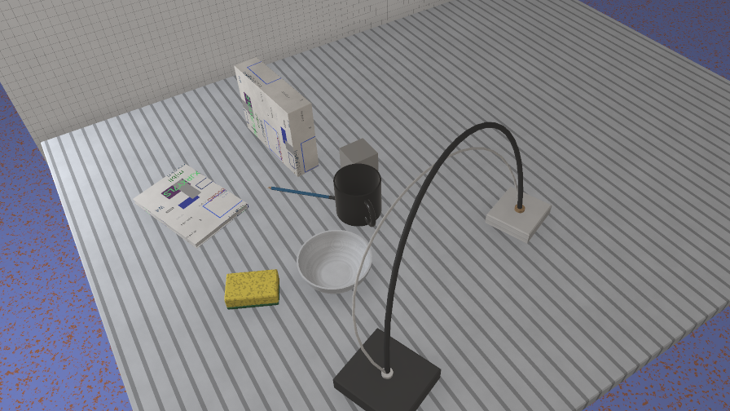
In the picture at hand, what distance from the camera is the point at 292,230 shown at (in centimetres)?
111.4

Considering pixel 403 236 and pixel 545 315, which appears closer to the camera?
pixel 403 236

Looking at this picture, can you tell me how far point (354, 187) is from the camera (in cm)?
115.9

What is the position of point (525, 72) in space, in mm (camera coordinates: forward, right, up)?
(1452, 401, 331)

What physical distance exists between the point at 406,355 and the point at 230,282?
32.9 centimetres

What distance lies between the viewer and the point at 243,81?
3.986 feet

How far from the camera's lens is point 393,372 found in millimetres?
871

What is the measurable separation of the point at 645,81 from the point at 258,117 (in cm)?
93.4

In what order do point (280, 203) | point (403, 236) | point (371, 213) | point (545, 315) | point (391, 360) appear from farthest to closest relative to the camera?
point (280, 203), point (371, 213), point (545, 315), point (391, 360), point (403, 236)

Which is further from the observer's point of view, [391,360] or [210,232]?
[210,232]

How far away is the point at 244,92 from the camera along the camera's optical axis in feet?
4.075

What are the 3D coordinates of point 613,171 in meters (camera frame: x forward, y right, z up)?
(1.198, 0.512, 0.070)

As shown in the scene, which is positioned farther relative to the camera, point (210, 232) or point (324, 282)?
point (210, 232)

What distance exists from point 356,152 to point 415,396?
519 millimetres

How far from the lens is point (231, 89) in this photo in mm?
1442

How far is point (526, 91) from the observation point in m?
1.398

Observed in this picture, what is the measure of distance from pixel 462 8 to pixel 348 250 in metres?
0.961

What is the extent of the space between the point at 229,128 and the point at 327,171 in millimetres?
280

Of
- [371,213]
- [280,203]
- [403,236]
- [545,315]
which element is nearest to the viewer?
[403,236]

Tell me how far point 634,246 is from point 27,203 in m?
2.131

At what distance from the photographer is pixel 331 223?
1122mm

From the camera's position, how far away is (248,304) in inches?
38.84

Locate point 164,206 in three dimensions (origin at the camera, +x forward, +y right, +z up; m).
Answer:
(1.150, -0.397, -0.002)
